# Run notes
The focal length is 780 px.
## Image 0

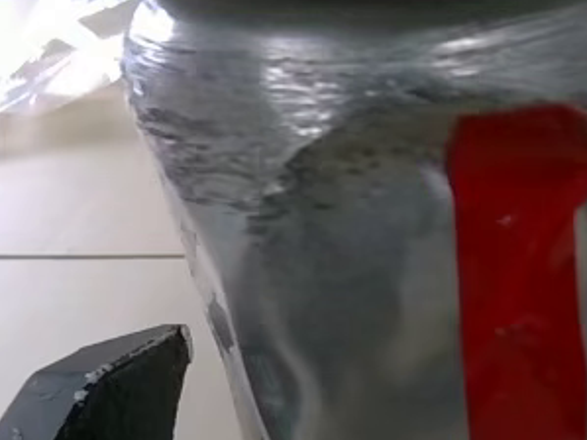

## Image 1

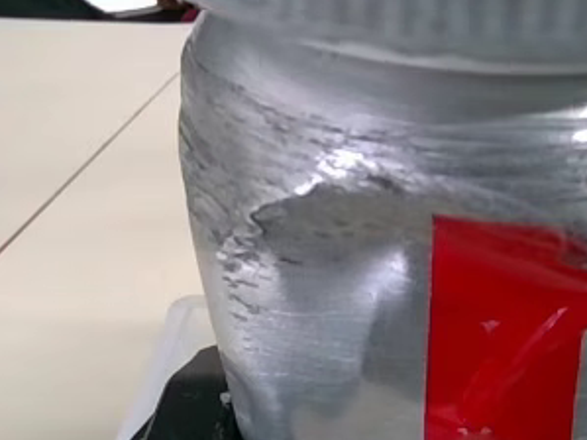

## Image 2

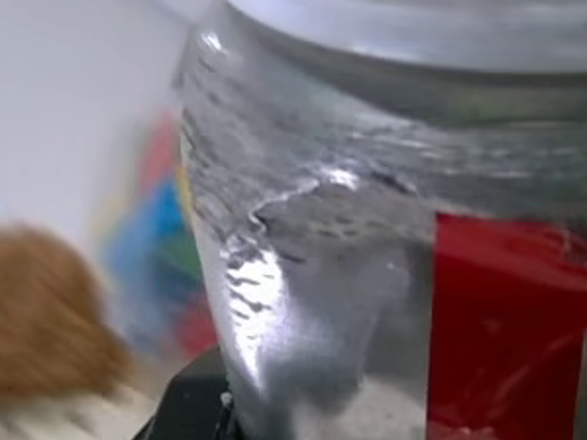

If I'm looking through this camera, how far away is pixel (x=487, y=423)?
55 millimeters.

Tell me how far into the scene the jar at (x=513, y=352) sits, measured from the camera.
53 millimeters.

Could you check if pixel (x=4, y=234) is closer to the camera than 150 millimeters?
No.

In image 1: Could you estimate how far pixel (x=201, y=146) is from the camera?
61 millimeters.

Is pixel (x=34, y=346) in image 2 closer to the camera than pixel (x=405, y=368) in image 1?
No.

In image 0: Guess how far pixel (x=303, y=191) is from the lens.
64 millimeters.

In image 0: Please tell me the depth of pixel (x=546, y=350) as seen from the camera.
64 millimeters.

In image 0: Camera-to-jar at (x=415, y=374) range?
67 millimeters.

